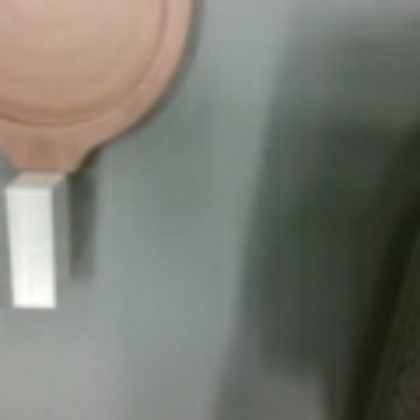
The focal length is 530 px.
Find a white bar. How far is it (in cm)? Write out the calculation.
Pixel: (36, 204)
Edges: (38, 173), (38, 306)
Size in pixels = 306 - 173 = 133 px
Actual size ~ 6.3 cm
Depth = focal length * actual size / size in pixels = 530 * 6.3 / 133 = 25.1 cm
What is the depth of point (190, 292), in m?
0.299
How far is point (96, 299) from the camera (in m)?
0.298
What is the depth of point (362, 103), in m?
0.267
